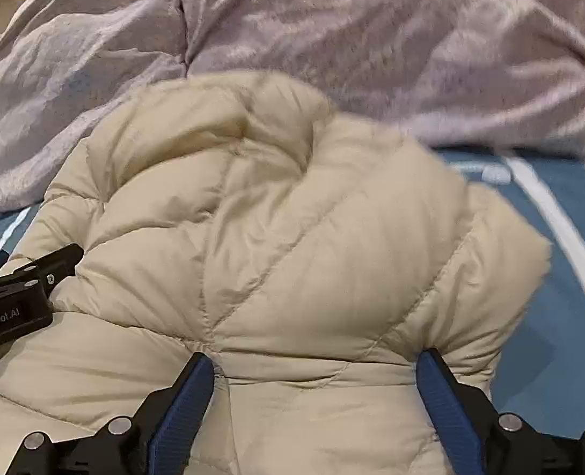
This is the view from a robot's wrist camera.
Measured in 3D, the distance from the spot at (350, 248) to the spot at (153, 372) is 0.079m.
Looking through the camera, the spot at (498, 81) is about 0.246m away.
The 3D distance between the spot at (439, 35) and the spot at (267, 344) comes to 0.301m.
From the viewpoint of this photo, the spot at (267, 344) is 0.104m away.
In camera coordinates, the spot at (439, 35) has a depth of 0.243m.
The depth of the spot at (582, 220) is 0.206m.
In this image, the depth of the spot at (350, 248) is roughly 0.104m.
